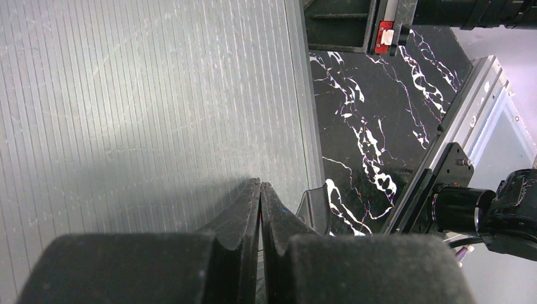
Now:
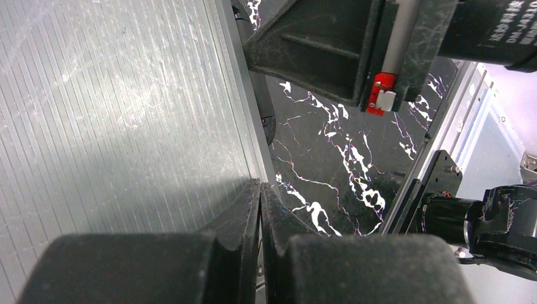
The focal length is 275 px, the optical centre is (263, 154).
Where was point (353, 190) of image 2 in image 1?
[366, 172]
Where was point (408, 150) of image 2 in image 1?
[421, 139]
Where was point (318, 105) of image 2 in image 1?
[335, 86]
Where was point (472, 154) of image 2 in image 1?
[485, 150]
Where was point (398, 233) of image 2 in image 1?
[406, 222]
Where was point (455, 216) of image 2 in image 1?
[466, 204]
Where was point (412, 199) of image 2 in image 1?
[423, 187]
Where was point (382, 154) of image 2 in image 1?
[396, 140]
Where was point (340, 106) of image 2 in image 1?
[357, 88]
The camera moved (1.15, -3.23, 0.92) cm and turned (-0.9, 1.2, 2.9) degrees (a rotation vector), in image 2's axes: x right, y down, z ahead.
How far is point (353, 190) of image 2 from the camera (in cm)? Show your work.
Same point in image 1: (366, 172)
Lens distortion: small
Corrected for the turn = (366, 172) rotated by (0.9, -1.2, -2.9) degrees = (360, 163)
Shift in y = 163 − 190 = -27 px
Pixels from centre = 163 − 154 = 9 px
Depth = (focal length × move down − pixels from centre × move ahead) / shift = (275 × (-3.23) − 9 × 0.92) / (-27) = (-888.25 − 8.28) / (-27) = -896.53 / (-27) = 33.2 cm
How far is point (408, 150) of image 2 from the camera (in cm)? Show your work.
Same point in image 1: (421, 139)
Lens distortion: small
Corrected for the turn = (421, 139) rotated by (0.9, -1.2, -2.9) degrees = (413, 127)
Shift in y = 127 − 150 = -23 px
Pixels from centre = 127 − 154 = -27 px
Depth = (focal length × move down − pixels from centre × move ahead) / shift = (275 × (-3.23) − (-27) × 0.92) / (-23) = (-888.25 − (-24.84)) / (-23) = -863.41 / (-23) = 37.5 cm
